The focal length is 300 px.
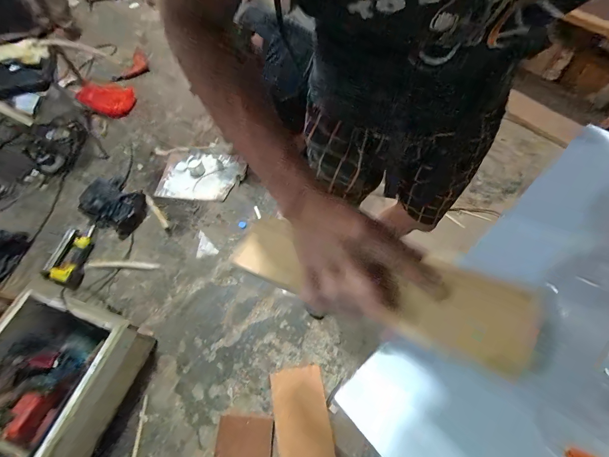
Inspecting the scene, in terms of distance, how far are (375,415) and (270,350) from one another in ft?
2.968

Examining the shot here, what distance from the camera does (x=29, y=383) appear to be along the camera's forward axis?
0.968 m

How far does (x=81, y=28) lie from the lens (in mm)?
2028

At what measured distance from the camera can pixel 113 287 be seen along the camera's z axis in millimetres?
1230

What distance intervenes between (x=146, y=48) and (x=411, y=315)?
2.711 m

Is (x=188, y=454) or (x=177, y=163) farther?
(x=177, y=163)

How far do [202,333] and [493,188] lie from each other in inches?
57.39

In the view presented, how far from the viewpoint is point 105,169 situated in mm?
1494

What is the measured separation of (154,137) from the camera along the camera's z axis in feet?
5.470

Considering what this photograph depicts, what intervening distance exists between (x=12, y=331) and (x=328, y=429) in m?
1.035

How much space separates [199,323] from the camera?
114.0 cm

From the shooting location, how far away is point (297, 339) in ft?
3.618

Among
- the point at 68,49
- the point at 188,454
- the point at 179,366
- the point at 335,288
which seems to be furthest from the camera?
the point at 68,49

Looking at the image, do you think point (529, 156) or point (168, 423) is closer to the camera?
point (168, 423)

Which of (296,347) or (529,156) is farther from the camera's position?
(529,156)

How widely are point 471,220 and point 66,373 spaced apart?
169.8 cm

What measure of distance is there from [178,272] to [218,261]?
173 millimetres

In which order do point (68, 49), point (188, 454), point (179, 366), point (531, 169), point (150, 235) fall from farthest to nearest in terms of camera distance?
point (68, 49) > point (531, 169) > point (150, 235) > point (179, 366) > point (188, 454)

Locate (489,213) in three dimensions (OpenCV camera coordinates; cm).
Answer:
(87.8, -6.9, 142.4)

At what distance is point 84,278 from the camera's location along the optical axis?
124.8cm

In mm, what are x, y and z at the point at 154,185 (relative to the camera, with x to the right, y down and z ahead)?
(-732, -212, 1463)

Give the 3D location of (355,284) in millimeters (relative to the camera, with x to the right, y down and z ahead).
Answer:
(47, 51, 273)

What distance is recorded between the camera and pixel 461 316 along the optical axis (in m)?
0.256
